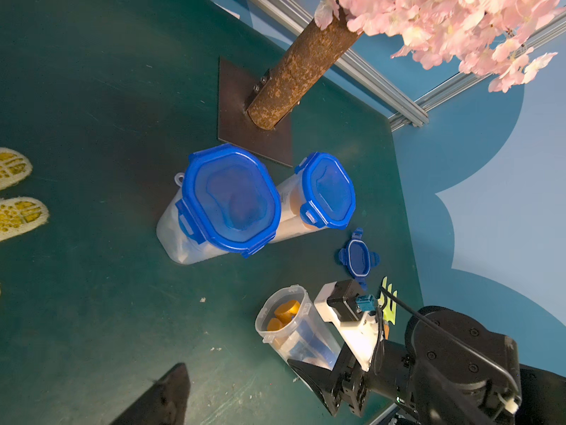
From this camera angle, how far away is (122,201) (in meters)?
0.280

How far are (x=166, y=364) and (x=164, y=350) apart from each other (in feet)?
0.045

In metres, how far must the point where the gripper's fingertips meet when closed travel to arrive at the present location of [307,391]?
0.338

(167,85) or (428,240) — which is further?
(428,240)

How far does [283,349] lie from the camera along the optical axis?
293 millimetres

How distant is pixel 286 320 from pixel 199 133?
0.883 feet

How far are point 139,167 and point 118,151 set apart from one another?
24mm

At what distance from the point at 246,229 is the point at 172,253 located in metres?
0.129

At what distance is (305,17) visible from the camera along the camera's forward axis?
43.7 centimetres

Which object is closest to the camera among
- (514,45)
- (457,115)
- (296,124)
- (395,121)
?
(514,45)

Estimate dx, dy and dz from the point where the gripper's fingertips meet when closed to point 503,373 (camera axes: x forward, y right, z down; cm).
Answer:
(6.4, 15.5, 5.2)

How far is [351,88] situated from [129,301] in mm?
635

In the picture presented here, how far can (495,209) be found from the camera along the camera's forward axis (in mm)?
561

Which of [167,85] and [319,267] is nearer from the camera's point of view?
[167,85]

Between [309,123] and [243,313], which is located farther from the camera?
[309,123]

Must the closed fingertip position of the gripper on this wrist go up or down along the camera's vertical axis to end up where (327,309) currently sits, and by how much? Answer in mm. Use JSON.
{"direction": "down", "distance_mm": 35}

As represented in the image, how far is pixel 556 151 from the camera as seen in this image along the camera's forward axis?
492 millimetres

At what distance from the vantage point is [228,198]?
0.668ft

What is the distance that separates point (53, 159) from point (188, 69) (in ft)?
0.661

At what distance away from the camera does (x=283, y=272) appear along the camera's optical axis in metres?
0.384

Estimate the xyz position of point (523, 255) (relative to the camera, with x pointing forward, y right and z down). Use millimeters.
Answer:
(515, 570, 94)

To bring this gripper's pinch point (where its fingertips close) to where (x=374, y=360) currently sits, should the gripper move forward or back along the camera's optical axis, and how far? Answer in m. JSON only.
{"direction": "forward", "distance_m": 0.143}

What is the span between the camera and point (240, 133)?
1.289ft

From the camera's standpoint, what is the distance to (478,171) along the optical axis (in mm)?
594

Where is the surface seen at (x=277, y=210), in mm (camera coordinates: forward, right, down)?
(222, -5, 0)

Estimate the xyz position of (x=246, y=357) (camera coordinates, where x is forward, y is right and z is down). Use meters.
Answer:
(0.315, -0.049, 0.184)

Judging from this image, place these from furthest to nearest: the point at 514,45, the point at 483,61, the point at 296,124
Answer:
the point at 296,124, the point at 483,61, the point at 514,45
